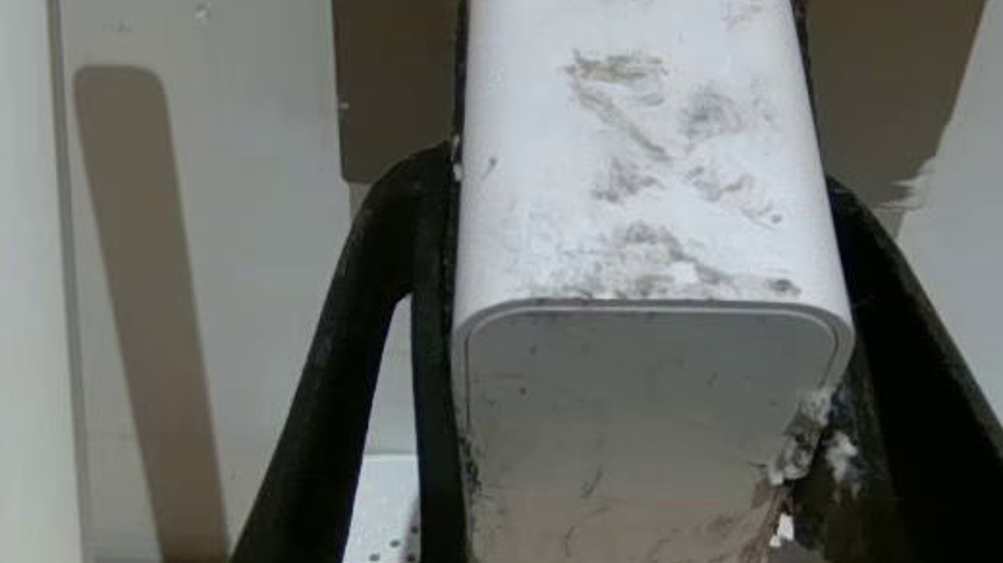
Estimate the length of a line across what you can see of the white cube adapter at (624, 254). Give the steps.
True span ≈ 2.8 cm
Endpoints: (458, 254), (836, 254)
Span in the image = 836 - 458 = 378 px
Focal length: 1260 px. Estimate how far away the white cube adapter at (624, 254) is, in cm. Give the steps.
Distance from the camera = focal length · true span / span in the image = 1260 · 2.8 / 378 = 9.3 cm
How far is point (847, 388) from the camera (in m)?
0.096
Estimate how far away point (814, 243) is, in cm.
9.3
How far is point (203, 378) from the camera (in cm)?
22.2
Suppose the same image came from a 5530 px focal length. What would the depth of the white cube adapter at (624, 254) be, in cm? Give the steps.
Distance from the camera = focal length · true span / span in the image = 5530 · 2.8 / 378 = 41.0 cm
